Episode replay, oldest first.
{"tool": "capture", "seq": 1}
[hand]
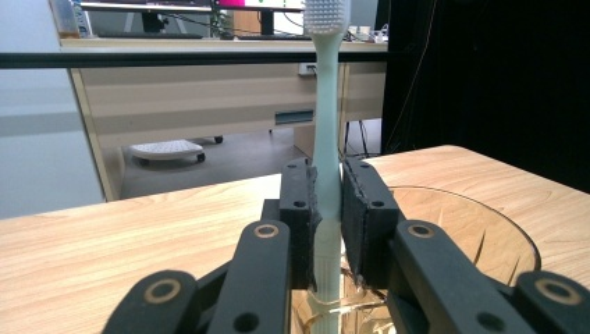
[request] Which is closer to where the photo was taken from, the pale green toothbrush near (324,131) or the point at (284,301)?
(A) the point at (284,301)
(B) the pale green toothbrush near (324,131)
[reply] A
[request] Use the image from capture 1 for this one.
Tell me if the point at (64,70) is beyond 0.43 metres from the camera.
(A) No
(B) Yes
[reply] B
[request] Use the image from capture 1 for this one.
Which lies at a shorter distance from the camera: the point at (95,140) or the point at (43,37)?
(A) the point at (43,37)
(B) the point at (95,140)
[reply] A
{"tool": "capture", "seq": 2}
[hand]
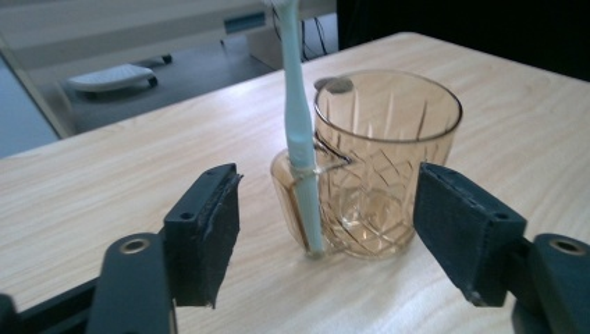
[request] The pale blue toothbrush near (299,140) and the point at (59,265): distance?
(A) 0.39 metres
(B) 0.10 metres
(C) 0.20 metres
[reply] C
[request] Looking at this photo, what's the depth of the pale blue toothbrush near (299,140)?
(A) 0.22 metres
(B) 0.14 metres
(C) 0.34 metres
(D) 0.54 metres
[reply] B
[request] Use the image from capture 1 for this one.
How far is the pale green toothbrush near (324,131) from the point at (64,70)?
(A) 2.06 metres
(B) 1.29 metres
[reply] B
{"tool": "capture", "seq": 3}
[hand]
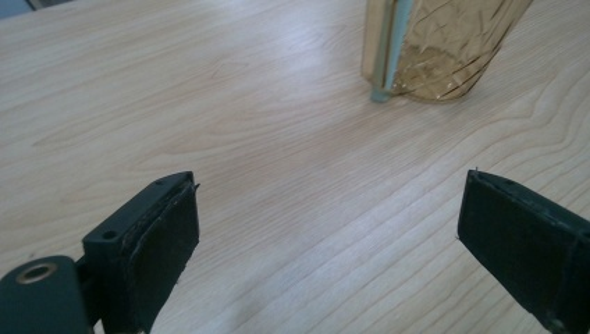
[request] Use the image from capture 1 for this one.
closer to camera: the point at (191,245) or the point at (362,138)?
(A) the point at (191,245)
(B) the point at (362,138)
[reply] A
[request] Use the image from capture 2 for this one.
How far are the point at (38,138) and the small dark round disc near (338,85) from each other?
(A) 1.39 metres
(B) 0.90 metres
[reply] A
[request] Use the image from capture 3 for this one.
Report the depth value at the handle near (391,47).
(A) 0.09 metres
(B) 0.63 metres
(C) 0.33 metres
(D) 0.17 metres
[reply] D
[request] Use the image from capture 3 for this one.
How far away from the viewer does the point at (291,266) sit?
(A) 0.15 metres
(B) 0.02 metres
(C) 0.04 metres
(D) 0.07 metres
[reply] A
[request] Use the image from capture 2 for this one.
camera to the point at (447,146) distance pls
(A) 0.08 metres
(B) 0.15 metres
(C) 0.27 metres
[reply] B
